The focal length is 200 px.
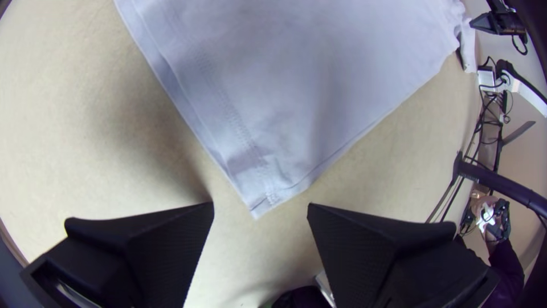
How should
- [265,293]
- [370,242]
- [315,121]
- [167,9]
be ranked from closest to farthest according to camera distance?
[370,242]
[167,9]
[315,121]
[265,293]

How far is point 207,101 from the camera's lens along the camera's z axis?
0.100m

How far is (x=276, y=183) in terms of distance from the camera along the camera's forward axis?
0.404 ft

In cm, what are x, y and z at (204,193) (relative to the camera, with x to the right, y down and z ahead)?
(-3.3, 2.2, 11.2)

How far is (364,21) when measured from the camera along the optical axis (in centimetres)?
11.3

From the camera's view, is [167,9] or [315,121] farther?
[315,121]

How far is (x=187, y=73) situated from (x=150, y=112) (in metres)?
0.029

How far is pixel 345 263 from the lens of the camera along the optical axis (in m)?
0.067

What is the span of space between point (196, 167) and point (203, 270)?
81 millimetres

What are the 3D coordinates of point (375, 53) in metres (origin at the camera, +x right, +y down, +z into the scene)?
(0.091, -0.082, 0.122)

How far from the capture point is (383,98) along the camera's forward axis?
0.133 meters

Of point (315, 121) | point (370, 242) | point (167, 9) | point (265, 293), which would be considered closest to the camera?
point (370, 242)

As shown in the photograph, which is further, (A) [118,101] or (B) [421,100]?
(B) [421,100]

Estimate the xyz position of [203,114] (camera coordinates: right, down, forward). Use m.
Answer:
(-0.031, -0.022, 0.101)

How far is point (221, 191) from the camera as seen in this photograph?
114 mm

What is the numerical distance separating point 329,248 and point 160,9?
0.156 meters

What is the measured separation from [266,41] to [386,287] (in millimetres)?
126

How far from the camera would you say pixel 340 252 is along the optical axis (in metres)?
0.072

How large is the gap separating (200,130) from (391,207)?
197mm

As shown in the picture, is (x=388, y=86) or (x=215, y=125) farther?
(x=388, y=86)

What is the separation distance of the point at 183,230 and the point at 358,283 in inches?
2.82

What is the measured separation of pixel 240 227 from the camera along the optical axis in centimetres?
12.4

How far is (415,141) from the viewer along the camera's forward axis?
0.160 m
